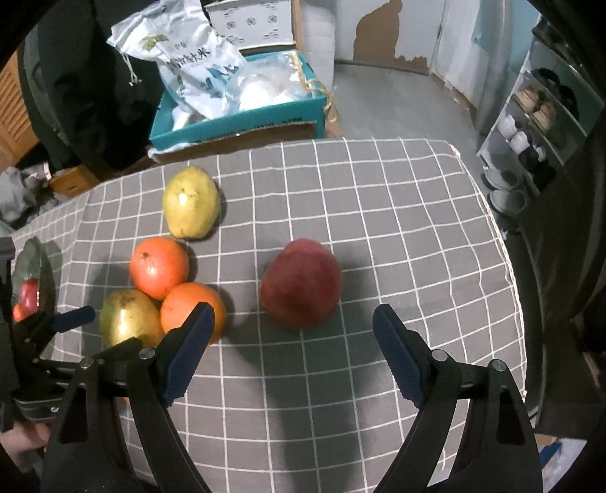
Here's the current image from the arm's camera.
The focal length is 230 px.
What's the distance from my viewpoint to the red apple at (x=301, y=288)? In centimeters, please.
16.1 centimetres
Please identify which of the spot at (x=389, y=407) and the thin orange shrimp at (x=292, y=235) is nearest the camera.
I don't see the thin orange shrimp anywhere in the frame.
